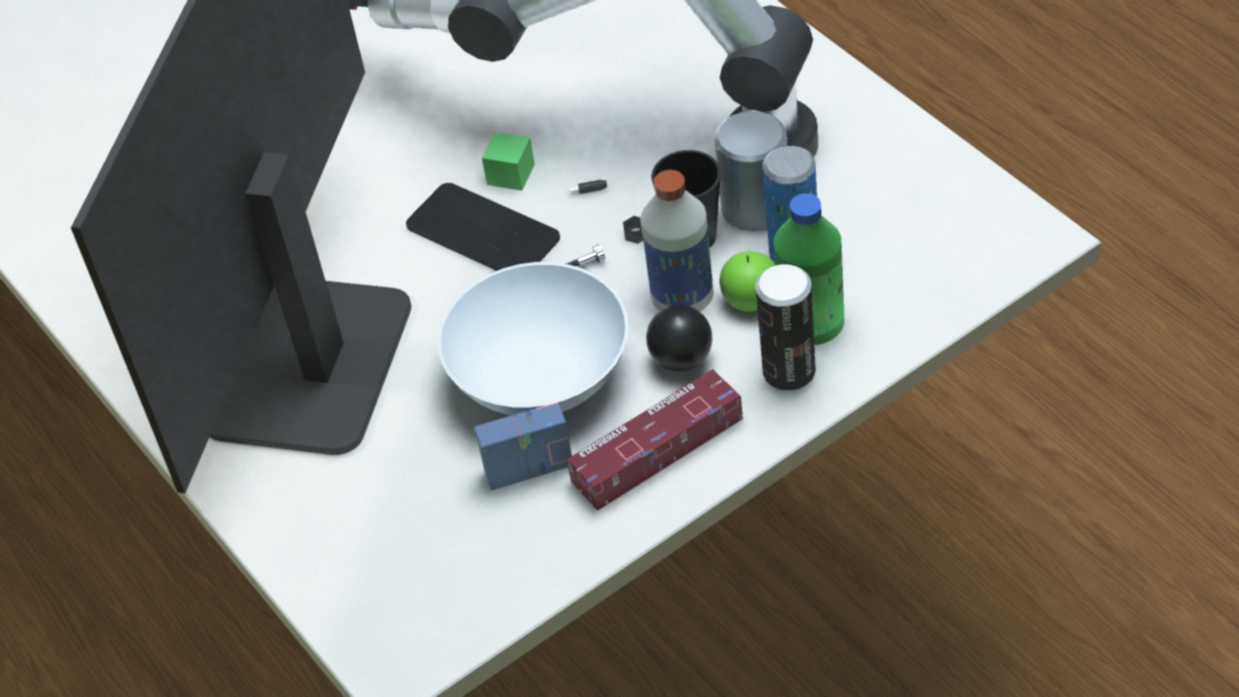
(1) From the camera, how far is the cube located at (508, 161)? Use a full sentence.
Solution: From where the picture was taken, the cube located at (508, 161) is about 2.46m away.
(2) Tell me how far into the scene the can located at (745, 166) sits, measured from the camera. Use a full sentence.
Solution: Judging by eye, the can located at (745, 166) is 2.33m from the camera.
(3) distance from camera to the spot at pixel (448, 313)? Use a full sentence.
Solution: The spot at pixel (448, 313) lies at roughly 2.29m from the camera.
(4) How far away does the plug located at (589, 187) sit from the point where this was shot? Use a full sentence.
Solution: Judging by eye, the plug located at (589, 187) is 2.46m from the camera.
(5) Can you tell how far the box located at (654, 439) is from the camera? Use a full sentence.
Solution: Judging by eye, the box located at (654, 439) is 2.20m from the camera.
